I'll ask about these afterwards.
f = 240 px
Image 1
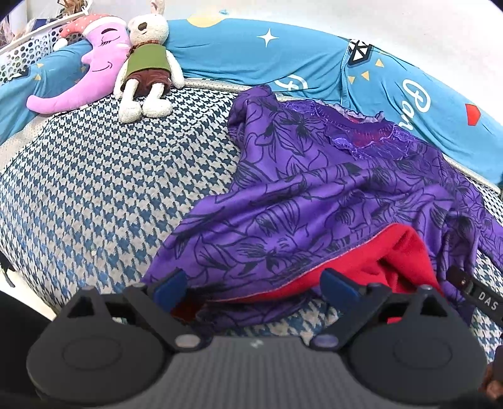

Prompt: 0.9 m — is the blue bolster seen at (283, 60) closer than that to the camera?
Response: Yes

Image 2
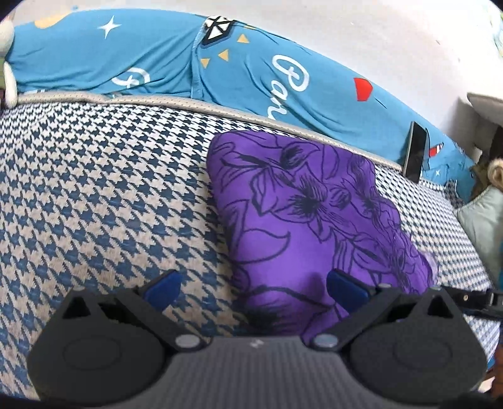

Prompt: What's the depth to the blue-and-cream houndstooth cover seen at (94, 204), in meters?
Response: 0.19 m

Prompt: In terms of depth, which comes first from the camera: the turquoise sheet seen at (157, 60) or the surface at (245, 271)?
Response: The surface at (245, 271)

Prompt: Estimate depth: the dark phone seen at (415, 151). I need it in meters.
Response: 0.51 m

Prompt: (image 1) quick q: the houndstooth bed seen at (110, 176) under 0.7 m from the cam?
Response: Yes

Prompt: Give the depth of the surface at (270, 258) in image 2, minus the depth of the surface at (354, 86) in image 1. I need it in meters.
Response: -0.26 m

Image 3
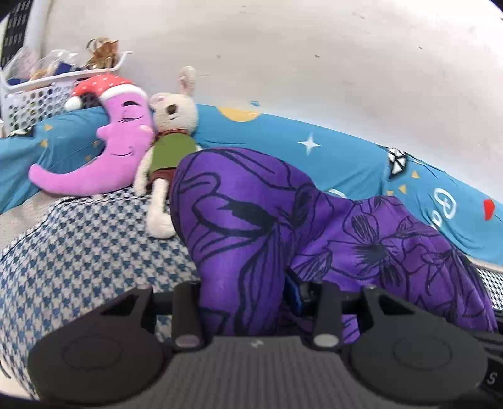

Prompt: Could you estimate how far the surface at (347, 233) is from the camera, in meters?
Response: 0.18 m

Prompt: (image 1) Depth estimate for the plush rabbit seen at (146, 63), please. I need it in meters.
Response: 0.39 m

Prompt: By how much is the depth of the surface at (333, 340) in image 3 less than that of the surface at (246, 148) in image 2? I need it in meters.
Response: 0.15 m

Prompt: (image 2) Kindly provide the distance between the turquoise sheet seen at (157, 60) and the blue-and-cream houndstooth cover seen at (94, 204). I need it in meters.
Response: 0.29 m

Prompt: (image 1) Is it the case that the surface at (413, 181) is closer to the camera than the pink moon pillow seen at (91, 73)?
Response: Yes

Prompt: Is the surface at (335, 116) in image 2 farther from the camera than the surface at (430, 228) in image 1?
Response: Yes

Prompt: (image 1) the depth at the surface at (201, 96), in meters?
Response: 0.45 m

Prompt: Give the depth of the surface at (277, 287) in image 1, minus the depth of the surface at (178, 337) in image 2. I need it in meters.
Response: 0.13 m

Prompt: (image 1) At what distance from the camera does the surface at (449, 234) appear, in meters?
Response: 0.22 m

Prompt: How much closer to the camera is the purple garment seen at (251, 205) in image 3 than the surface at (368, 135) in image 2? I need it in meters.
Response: 0.37 m

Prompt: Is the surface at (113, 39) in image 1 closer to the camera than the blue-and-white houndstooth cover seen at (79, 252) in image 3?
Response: No

